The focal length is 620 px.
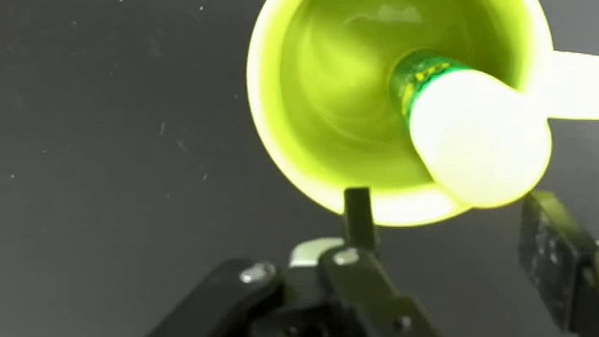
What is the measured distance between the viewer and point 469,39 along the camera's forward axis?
23.4 centimetres

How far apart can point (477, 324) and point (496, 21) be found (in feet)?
0.52

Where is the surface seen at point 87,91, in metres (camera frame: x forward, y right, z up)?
(0.283, -0.094, 0.035)

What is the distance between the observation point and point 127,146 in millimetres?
287

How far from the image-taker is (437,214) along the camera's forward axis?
0.18 meters

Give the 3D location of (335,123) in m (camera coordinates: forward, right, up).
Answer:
(0.262, 0.016, 0.019)

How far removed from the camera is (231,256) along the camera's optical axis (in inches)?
11.66

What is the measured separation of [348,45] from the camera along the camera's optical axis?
0.852 feet

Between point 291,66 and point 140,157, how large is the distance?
0.291 ft

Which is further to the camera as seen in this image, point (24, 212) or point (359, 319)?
point (24, 212)

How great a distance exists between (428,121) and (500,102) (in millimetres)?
18

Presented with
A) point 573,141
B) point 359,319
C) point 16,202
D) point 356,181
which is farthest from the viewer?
point 16,202

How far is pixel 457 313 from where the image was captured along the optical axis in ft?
0.96

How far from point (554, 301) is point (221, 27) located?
180mm

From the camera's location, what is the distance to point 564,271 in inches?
5.54

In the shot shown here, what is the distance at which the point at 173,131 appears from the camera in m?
0.28

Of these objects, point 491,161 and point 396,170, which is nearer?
point 491,161
